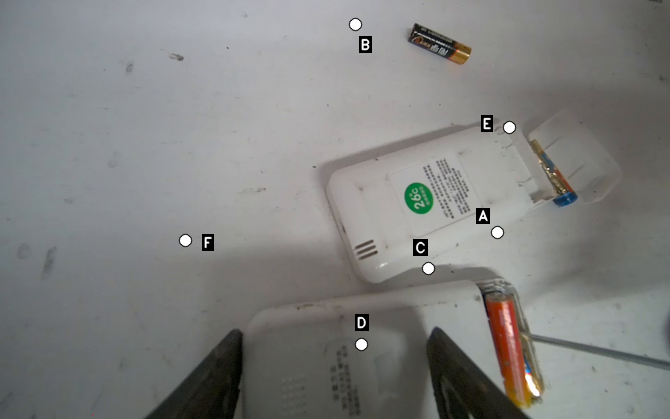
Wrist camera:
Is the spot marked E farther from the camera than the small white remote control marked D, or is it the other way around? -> the spot marked E
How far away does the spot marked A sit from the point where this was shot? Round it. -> about 0.14 metres
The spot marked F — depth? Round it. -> about 0.11 metres
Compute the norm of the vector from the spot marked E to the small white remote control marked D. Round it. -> about 0.15 metres
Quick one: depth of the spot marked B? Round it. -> about 0.16 metres
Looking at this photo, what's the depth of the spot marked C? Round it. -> about 0.12 metres
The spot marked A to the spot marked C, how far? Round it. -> about 0.05 metres
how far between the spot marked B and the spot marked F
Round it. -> about 0.16 metres
